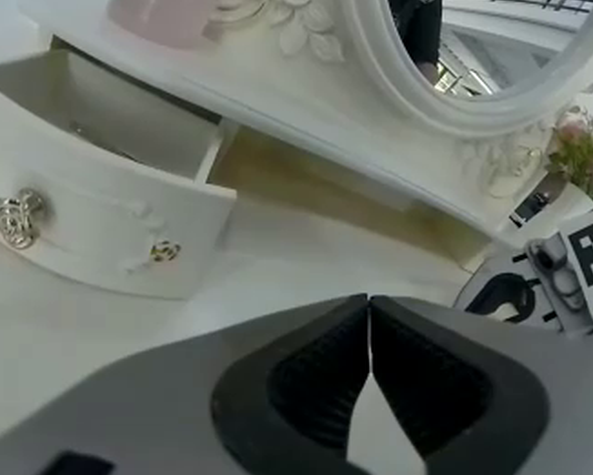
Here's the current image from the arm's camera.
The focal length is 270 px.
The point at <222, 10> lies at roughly 21 cm from the camera.
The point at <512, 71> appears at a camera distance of 265 cm.
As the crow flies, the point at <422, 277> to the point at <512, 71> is 439 cm.
